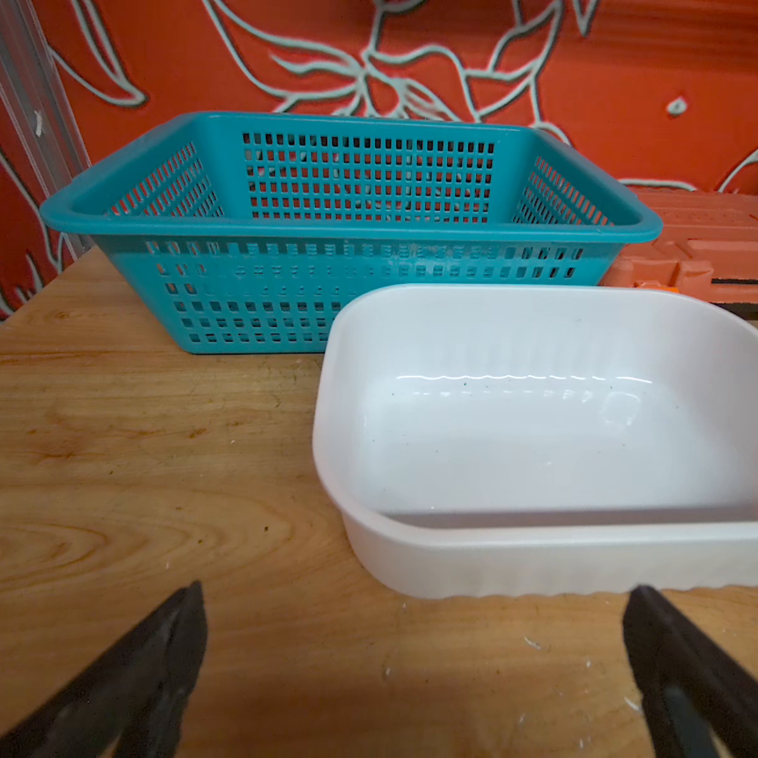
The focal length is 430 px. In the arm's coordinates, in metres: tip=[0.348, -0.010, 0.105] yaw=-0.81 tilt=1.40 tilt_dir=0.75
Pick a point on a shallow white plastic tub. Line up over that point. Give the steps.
Shallow white plastic tub: at (558, 438)
Spot straight below the gripper: (406, 741)
Offset right in the picture ≈ 0.090 m
Offset up in the picture ≈ 0.137 m
Picture right, in the arm's axes = (cos(yaw), sin(yaw)) = (cos(-0.81), sin(-0.81)) = (0.689, -0.724)
Picture up, in the arm's axes = (-sin(yaw), cos(yaw)) = (0.724, 0.689)
Move = offset right × picture right + offset up × picture up = 0.090 × (0.689, -0.724) + 0.137 × (0.724, 0.689) = (0.161, 0.029) m
New position = tip + move = (0.348, -0.010) + (0.161, 0.029) = (0.509, 0.019) m
Length of the move = √(0.161² + 0.029²) = 0.164 m
Already lined up (within 0.02 m)? 0.164 ≥ 0.02, so no
